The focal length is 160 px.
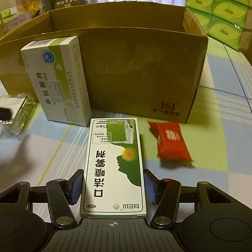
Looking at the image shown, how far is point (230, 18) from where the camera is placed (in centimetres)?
36.4

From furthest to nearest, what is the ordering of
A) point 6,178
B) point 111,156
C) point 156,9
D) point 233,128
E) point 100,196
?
point 156,9 > point 233,128 > point 6,178 > point 111,156 > point 100,196

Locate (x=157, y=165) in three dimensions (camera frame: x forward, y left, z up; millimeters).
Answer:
(187, -36, -46)

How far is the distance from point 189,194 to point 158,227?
3.8cm

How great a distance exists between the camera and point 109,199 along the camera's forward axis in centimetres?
11.3

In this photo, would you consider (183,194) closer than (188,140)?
Yes

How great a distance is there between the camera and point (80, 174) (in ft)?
0.39

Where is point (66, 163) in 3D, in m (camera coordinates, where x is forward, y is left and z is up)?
(0.190, 0.072, -0.046)

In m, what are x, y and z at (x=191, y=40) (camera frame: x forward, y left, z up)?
(0.137, -0.064, 0.082)

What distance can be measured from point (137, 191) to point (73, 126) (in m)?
0.15

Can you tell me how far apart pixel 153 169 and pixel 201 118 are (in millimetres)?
114

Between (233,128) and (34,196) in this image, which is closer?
(34,196)

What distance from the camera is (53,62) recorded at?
6.35 inches

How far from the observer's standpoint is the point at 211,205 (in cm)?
6.2

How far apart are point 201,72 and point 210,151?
0.330 feet

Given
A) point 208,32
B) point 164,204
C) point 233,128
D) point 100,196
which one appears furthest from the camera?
point 208,32

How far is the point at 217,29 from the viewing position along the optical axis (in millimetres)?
429

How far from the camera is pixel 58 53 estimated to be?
15.2 cm

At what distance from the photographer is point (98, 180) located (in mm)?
123

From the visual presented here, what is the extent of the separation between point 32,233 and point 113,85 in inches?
7.31

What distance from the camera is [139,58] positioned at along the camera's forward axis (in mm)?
167

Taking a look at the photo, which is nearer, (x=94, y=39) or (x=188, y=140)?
(x=94, y=39)

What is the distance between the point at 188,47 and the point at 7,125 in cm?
26.1
